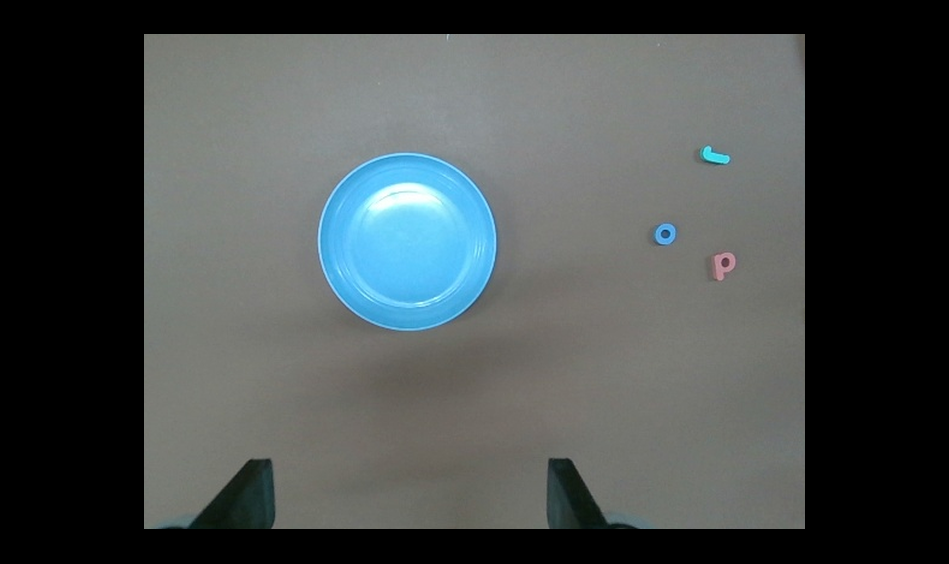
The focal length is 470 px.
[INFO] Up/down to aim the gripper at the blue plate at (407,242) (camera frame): up
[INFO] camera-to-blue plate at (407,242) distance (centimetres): 53
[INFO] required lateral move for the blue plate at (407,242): left
